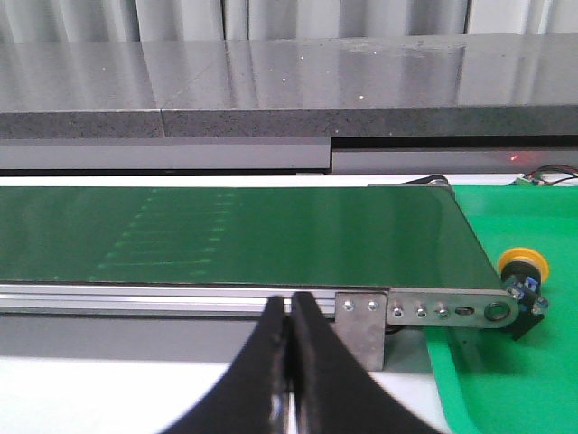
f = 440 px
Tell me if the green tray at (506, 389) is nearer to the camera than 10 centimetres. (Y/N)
N
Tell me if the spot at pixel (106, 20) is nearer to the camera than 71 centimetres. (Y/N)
N
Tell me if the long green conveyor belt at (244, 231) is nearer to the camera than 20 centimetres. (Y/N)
N
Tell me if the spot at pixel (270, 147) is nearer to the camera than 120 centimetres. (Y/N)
Y
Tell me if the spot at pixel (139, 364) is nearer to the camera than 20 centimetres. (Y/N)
N
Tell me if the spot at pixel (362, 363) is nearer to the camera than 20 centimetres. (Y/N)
N
